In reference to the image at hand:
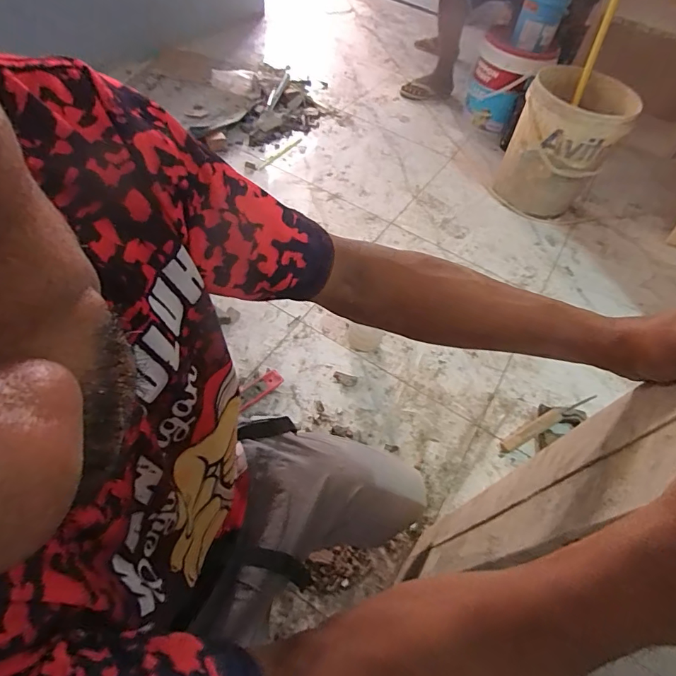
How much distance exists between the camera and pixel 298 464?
2.021 feet

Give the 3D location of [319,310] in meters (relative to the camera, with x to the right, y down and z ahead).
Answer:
(-0.047, -0.072, 1.146)

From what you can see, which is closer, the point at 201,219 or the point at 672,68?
the point at 201,219

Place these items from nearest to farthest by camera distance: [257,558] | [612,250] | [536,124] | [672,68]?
[257,558], [536,124], [612,250], [672,68]

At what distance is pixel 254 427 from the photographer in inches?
24.00

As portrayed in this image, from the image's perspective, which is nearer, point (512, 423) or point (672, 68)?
point (512, 423)

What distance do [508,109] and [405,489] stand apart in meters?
1.546

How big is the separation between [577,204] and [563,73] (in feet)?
1.419

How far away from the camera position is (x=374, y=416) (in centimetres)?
97.4

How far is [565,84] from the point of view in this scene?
1.338 meters

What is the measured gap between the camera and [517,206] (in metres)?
1.454

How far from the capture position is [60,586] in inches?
8.01

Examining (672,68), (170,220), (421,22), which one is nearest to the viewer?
(170,220)

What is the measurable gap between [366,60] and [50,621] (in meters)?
2.309

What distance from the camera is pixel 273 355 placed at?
104.1 centimetres

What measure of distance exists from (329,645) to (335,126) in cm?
170.4

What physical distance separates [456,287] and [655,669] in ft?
1.314

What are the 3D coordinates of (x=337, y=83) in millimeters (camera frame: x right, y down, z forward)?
(-1, -1072, 1838)

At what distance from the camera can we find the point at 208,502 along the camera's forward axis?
457mm

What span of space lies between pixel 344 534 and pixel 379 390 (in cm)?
40.1

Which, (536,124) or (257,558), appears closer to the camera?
(257,558)

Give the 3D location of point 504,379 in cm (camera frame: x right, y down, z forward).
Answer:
(41.1, 10.2, 107.5)

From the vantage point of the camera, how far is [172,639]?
0.781ft
